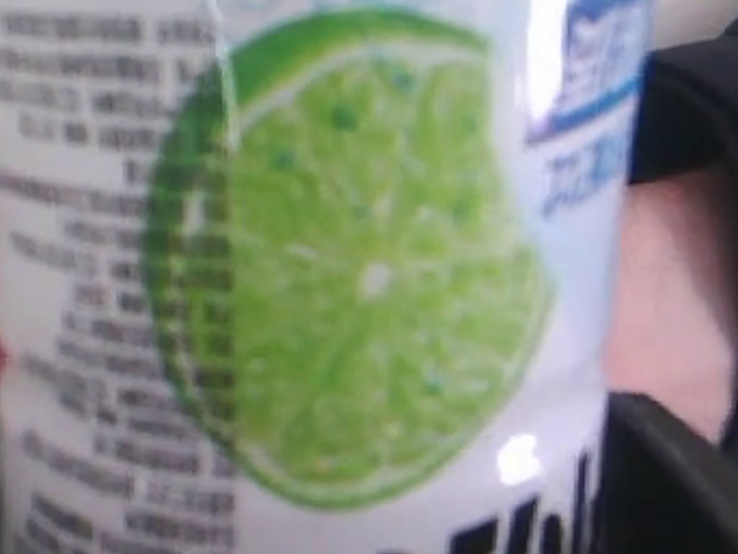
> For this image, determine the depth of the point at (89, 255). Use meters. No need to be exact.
The point at (89, 255) lies at roughly 0.08 m from the camera.
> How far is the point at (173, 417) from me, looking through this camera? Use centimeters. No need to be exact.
The point at (173, 417) lies at roughly 8 cm from the camera.
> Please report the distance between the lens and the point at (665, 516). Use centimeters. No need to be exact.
From the lens, the point at (665, 516) is about 10 cm away.
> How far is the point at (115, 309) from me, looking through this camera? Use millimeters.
The camera is separated from the point at (115, 309) by 83 mm.
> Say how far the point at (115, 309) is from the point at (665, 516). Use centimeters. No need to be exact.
The vector from the point at (115, 309) to the point at (665, 516) has a length of 5 cm.
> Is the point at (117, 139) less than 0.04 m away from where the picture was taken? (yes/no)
no
